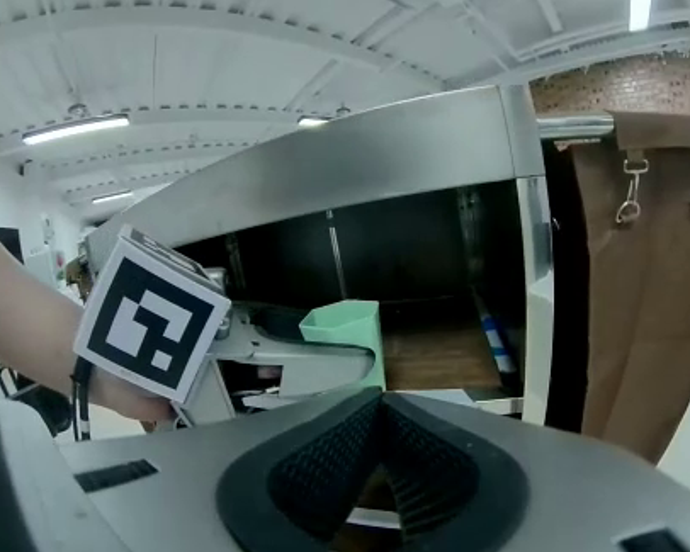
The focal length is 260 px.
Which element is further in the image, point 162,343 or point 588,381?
point 588,381

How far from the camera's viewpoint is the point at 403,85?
9.688 ft

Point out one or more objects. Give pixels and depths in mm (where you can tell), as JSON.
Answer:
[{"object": "cup", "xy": [344, 328], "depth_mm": 198}, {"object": "brown panel", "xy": [655, 277]}]

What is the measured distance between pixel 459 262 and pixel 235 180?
1.747 feet

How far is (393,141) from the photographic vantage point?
0.189 m

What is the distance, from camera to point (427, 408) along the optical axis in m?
0.090

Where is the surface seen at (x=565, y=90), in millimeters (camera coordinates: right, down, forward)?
(2424, -2135, 1852)

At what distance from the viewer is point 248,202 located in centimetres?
24.5

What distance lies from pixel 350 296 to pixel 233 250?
42.1 cm

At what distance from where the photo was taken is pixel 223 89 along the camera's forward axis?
2529mm

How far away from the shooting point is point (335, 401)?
0.325ft

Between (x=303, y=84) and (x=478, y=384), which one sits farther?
(x=303, y=84)

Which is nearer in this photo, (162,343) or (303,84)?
(162,343)

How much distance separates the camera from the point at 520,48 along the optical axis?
1.731 meters

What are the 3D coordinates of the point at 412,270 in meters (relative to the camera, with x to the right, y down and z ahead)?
(0.172, -0.013, 0.643)

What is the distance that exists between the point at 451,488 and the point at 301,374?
0.384 feet

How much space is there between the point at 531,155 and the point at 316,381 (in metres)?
0.230

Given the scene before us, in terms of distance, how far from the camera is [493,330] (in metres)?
0.377
